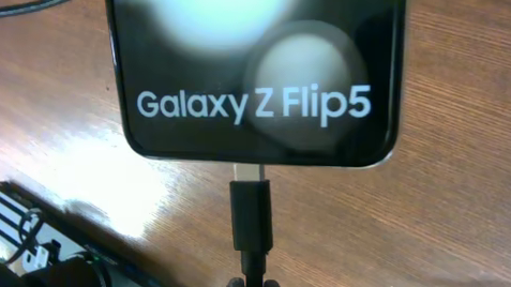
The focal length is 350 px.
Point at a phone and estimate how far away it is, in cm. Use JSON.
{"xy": [259, 57], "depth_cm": 7.7}
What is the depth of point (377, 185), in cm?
27.5
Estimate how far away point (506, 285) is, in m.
0.246
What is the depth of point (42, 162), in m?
0.419
